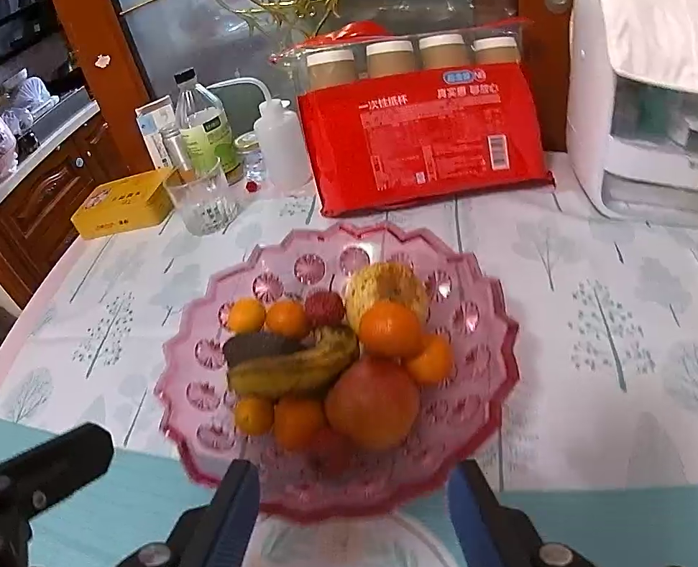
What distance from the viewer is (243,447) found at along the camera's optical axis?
0.308 m

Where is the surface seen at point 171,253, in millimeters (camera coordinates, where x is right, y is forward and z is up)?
(-242, 569, 47)

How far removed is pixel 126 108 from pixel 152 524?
69.7 centimetres

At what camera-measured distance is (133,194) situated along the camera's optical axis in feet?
2.083

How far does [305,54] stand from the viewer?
468mm

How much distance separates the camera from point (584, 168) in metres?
0.478

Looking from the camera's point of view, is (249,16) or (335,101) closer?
(335,101)

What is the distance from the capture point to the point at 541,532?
0.250 metres

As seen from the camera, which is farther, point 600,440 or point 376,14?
point 376,14

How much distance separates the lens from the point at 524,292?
1.351 ft

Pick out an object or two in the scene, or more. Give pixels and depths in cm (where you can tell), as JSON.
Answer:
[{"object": "red apple", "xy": [374, 403], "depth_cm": 28.6}, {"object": "pink glass plate", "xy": [208, 356]}]

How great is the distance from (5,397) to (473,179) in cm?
66.4

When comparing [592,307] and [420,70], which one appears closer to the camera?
[592,307]

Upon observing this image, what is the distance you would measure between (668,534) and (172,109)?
85.5 cm

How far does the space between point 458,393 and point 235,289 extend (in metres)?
0.221

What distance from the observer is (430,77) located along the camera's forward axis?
45.7cm

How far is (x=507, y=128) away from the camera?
482 millimetres

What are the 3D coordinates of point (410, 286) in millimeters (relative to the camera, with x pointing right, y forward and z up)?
(48, 348, -2)
